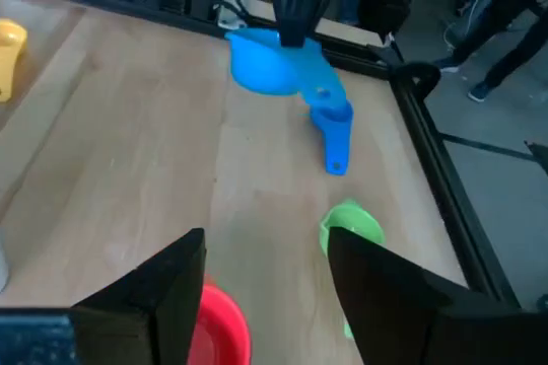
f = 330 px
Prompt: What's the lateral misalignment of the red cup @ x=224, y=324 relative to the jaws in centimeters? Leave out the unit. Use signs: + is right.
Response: -1.8

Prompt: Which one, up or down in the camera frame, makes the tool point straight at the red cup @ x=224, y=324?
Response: down

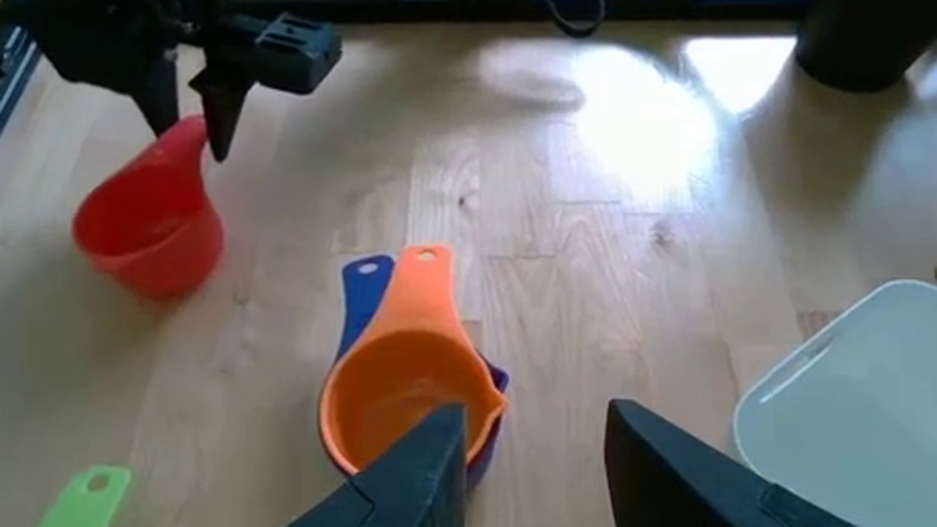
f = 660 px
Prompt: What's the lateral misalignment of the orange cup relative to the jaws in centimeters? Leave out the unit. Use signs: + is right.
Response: -4.7

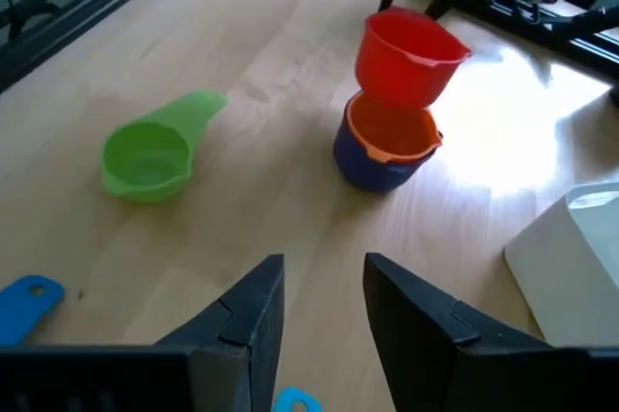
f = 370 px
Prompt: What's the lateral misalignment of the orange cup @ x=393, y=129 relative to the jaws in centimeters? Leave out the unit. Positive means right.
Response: 7.6

